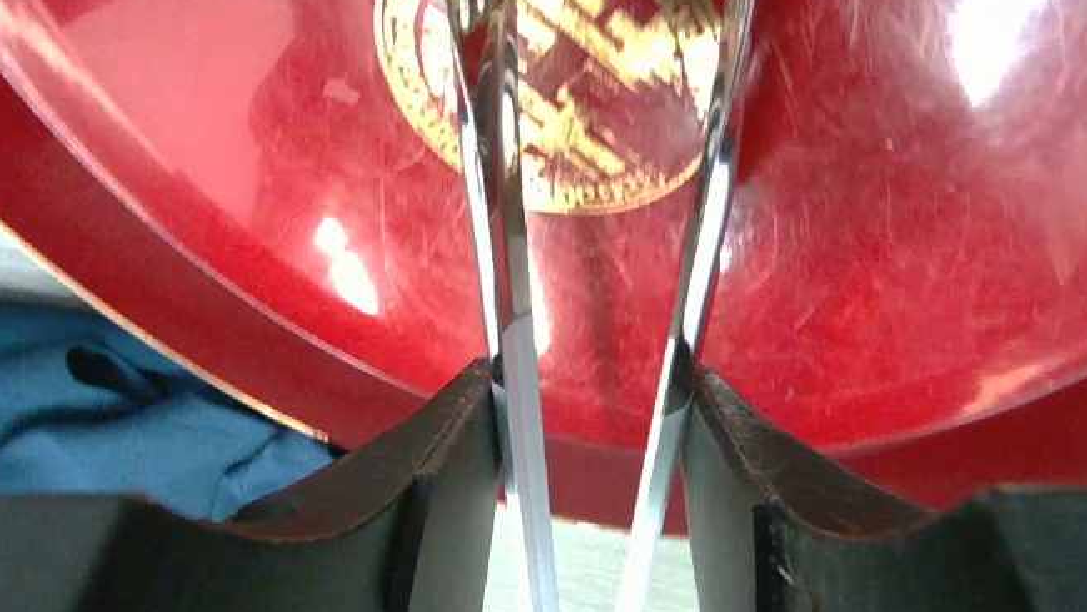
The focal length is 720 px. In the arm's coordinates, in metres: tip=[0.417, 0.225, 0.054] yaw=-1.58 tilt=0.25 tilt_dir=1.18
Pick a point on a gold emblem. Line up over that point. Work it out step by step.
Gold emblem: at (619, 20)
Where the gripper would land: (624, 256)
Offset right in the image ≈ -0.002 m
Offset up in the image ≈ 0.061 m
Image right, in the arm's axes = (cos(yaw), sin(yaw)) = (cos(-1.58), sin(-1.58)) = (-0.009, -1.000)
Image up, in the arm's axes = (-sin(yaw), cos(yaw)) = (1.000, -0.009)
Move = offset right · image right + offset up · image up = -0.002 · (-0.009, -1.000) + 0.061 · (1.000, -0.009) = (0.061, 0.001) m
Target = tip + move = (0.417, 0.225) + (0.061, 0.001) = (0.478, 0.226) m
Distance to move = √(0.061² + 0.001²) = 0.061 m
Lined up already (within 0.02 m)? 0.061 ≥ 0.02, so no
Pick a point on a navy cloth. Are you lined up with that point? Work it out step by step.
Navy cloth: at (49, 406)
Where the gripper would land: (624, 256)
Offset right in the image ≈ -0.205 m
Offset up in the image ≈ -0.097 m
Image right, in the arm's axes = (cos(yaw), sin(yaw)) = (cos(-1.58), sin(-1.58)) = (-0.009, -1.000)
Image up, in the arm's axes = (-sin(yaw), cos(yaw)) = (1.000, -0.009)
Move = offset right · image right + offset up · image up = -0.205 · (-0.009, -1.000) + (-0.097) · (1.000, -0.009) = (-0.095, 0.206) m
Target = tip + move = (0.417, 0.225) + (-0.095, 0.206) = (0.322, 0.431) m
Distance to move = √((-0.095)² + 0.206²) = 0.227 m
Lined up (within 0.02 m)? 0.227 ≥ 0.02, so no
